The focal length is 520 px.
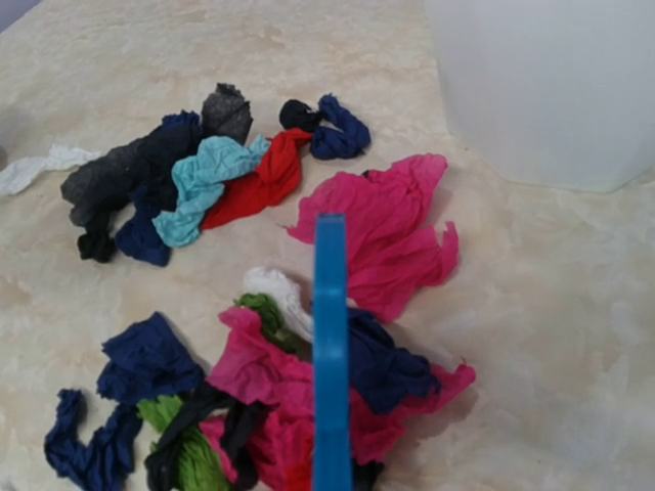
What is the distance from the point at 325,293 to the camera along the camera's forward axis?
0.386ft

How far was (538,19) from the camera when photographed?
0.21 m

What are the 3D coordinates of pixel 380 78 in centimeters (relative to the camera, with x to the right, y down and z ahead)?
(4.5, -13.0, 39.3)

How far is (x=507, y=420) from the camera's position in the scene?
22.8 centimetres

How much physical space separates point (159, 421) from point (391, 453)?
11.4 cm

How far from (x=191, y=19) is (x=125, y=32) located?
0.08 m

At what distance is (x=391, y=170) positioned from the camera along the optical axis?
0.30 meters

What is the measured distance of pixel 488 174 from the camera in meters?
0.32

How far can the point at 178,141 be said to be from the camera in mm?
354

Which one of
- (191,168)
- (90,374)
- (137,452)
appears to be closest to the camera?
(137,452)

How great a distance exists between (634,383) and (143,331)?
0.26m

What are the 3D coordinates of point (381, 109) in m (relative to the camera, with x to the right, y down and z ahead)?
(0.042, -0.098, 0.371)

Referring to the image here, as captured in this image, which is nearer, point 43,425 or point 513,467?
point 513,467

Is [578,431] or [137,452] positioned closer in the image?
[578,431]

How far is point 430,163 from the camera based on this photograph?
0.961 feet

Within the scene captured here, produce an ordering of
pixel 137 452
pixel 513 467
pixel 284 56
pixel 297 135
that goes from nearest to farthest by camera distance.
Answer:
1. pixel 513 467
2. pixel 137 452
3. pixel 297 135
4. pixel 284 56

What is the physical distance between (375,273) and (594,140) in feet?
0.45

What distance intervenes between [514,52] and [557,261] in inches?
4.51

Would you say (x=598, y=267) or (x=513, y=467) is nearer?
(x=513, y=467)

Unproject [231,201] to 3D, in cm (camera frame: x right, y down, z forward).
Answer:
(-5.8, -2.9, 33.2)

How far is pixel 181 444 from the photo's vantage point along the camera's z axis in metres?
0.23

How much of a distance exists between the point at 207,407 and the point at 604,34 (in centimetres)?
24.2

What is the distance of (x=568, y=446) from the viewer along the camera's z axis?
0.21 metres
